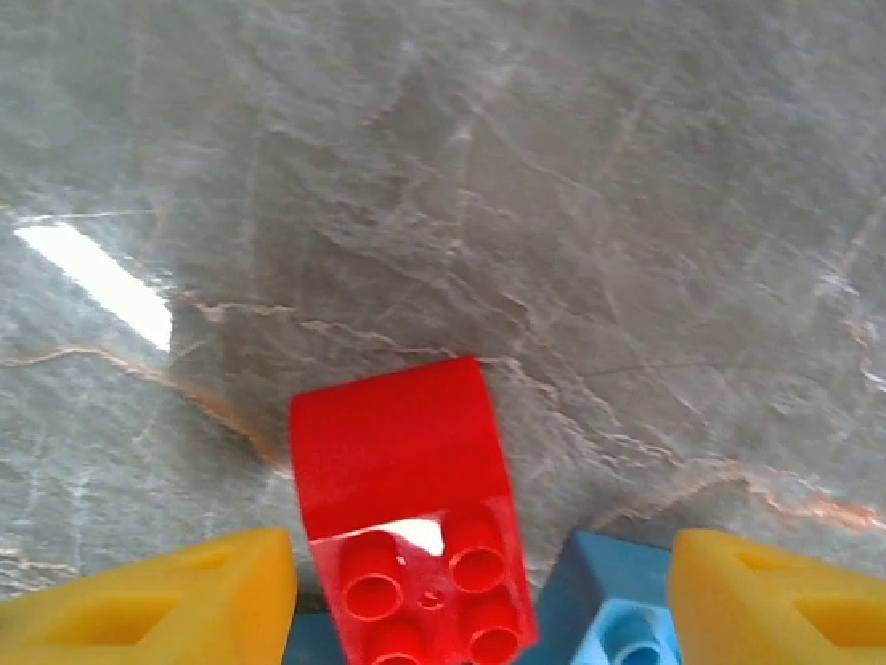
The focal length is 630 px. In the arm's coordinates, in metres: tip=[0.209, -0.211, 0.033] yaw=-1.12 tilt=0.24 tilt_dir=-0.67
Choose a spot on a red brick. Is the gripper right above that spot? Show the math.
Red brick: pixel (406, 534)
Where the gripper would land: (477, 550)
Error right in the picture ≈ -0.010 m
Error up in the picture ≈ 0.003 m
Picture right, in the arm's axes = (cos(yaw), sin(yaw)) = (cos(-1.12), sin(-1.12)) = (0.436, -0.900)
Picture up, in the arm's axes = (-sin(yaw), cos(yaw)) = (0.900, 0.436)
Move = error right × picture right + error up × picture up = -0.010 × (0.436, -0.900) + 0.003 × (0.900, 0.436) = (-0.002, 0.010) m
Target = tip + move = (0.209, -0.211) + (-0.002, 0.010) = (0.207, -0.201) m
Length of the move = √((-0.002)² + 0.010²) = 0.010 m
Lined up (within 0.02 m)? 0.010 < 0.02, so yes
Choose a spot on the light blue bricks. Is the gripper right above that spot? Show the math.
Light blue bricks: pixel (609, 654)
Where the gripper would land: (477, 550)
Error right in the picture ≈ 0.023 m
Error up in the picture ≈ -0.027 m
Picture right, in the arm's axes = (cos(yaw), sin(yaw)) = (cos(-1.12), sin(-1.12)) = (0.436, -0.900)
Picture up, in the arm's axes = (-sin(yaw), cos(yaw)) = (0.900, 0.436)
Move = error right × picture right + error up × picture up = 0.023 × (0.436, -0.900) + (-0.027) × (0.900, 0.436) = (-0.014, -0.032) m
Target = tip + move = (0.209, -0.211) + (-0.014, -0.032) = (0.195, -0.243) m
Length of the move = √((-0.014)² + (-0.032)²) = 0.035 m
Lined up (within 0.02 m)? 0.035 ≥ 0.02, so no
